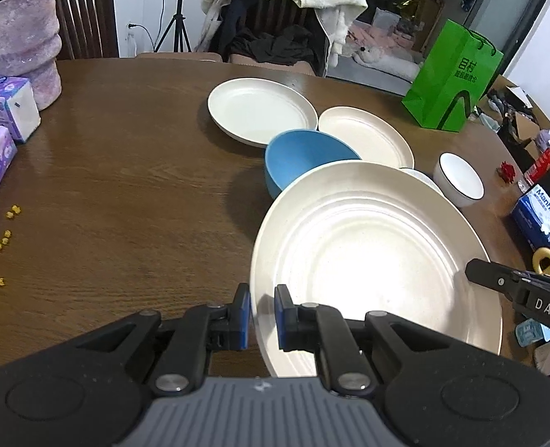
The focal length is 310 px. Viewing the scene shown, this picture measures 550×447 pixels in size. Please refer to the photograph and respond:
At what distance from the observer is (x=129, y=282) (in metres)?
0.330

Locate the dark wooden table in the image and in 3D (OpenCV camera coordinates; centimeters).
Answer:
(120, 187), at (-21.5, -4.9, 39.5)

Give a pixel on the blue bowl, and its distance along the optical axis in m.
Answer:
[308,158], 0.462 m

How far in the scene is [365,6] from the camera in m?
1.101

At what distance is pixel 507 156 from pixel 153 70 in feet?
3.440

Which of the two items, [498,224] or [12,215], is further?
[498,224]

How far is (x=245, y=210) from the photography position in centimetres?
42.6

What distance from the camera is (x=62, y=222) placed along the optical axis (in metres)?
0.343

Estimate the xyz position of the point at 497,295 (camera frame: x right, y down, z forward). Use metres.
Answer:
(0.166, 0.055, 0.185)

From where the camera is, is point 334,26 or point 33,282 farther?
point 334,26

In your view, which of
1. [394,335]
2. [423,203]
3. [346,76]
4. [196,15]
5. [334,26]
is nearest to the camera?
[394,335]

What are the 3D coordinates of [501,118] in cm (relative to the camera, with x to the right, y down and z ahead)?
(187.8, -84.7, 195.9)

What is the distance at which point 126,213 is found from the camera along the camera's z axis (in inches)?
14.82

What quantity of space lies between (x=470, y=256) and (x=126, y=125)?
20.19 inches

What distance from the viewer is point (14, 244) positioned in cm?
30.5

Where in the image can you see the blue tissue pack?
(543, 223)

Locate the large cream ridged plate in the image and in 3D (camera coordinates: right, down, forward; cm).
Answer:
(374, 262), at (6.7, 2.7, 20.1)

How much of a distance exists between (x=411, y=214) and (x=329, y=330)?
0.166 metres

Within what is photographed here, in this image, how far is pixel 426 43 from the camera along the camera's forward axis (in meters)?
3.158

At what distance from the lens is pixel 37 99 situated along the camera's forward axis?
0.413m

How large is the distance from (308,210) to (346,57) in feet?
9.584
